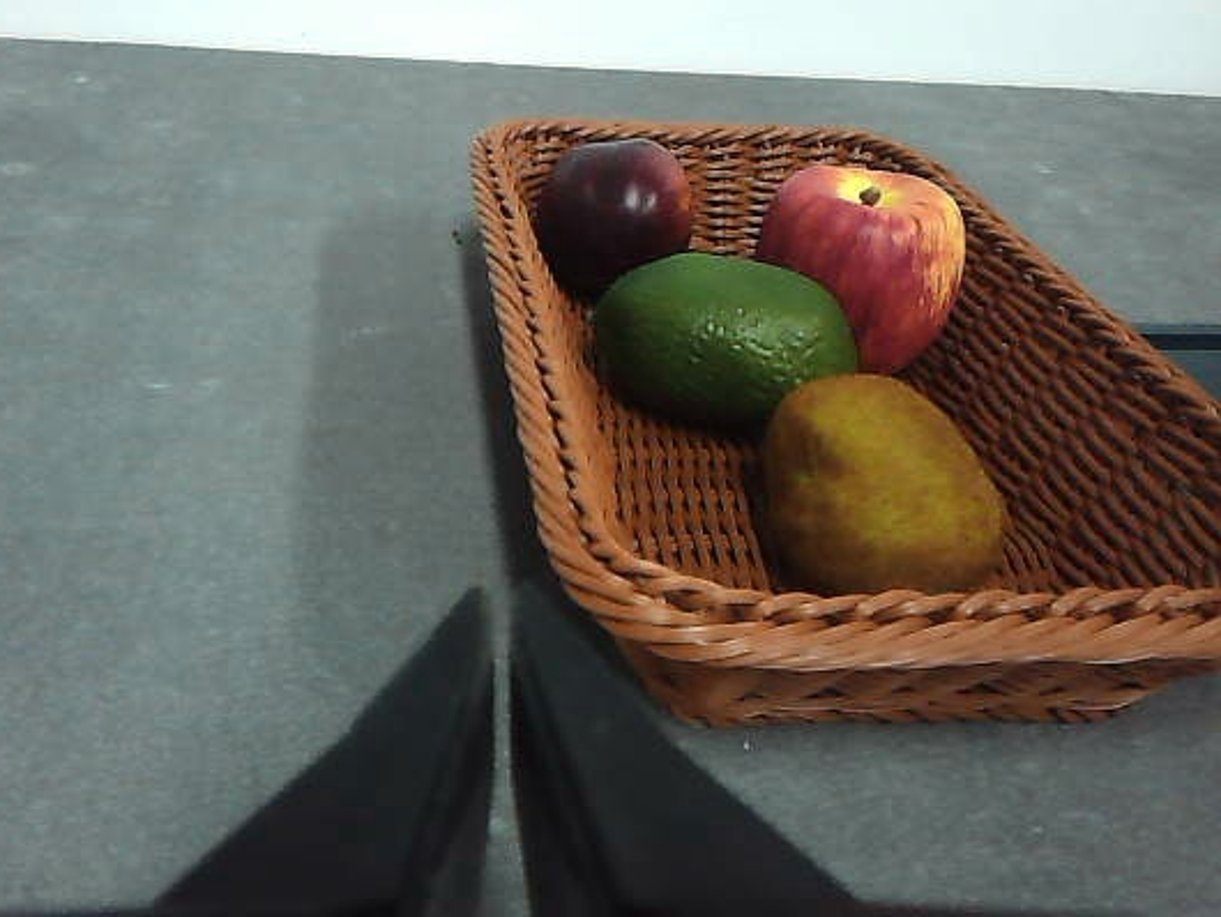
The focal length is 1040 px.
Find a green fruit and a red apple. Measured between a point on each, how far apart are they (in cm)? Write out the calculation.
Green fruit: pixel (703, 339), depth ≈ 32.6 cm
Red apple: pixel (878, 236), depth ≈ 34.8 cm
Gap in the image plane ≈ 7.1 cm
Depth gap = 34.8 − 32.6 = 2.2 cm
Straight-line distance = √(gap in the image plane² + depth gap²) = √(7.1² + 2.2²) = 7.4 cm
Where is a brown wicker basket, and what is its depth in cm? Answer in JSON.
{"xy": [1097, 443], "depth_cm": 30.9}
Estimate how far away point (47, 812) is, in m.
0.229
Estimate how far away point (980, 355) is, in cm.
36.5
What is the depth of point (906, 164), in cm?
43.7
